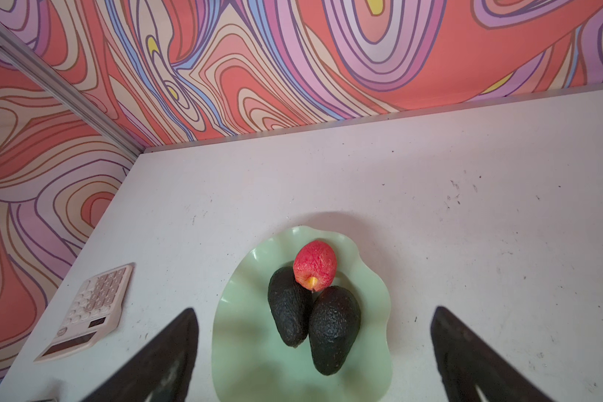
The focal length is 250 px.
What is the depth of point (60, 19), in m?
0.49
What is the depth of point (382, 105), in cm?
52.9
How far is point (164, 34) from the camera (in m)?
0.49
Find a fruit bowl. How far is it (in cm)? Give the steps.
Position in the image: (262, 370)
Opposite edges: (215, 313), (389, 313)
Span in pixels = 389 - 215 = 174 px
Actual span ≈ 22.6 cm
Depth = focal length × actual span / span in pixels = 250 × 22.6 / 174 = 32.5 cm
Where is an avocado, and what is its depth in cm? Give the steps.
Position in the image: (336, 318)
Opposite edges: (309, 323), (355, 338)
Span in pixels = √((355 - 309)² + (338 - 323)²) = 48 px
Actual span ≈ 5.5 cm
Depth = focal length × actual span / span in pixels = 250 × 5.5 / 48 = 28.6 cm
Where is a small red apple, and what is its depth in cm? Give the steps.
Position in the image: (316, 259)
Opposite edges: (296, 256), (334, 275)
Span in pixels = √((334 - 296)² + (275 - 256)²) = 42 px
Actual span ≈ 5.2 cm
Depth = focal length × actual span / span in pixels = 250 × 5.2 / 42 = 31.0 cm
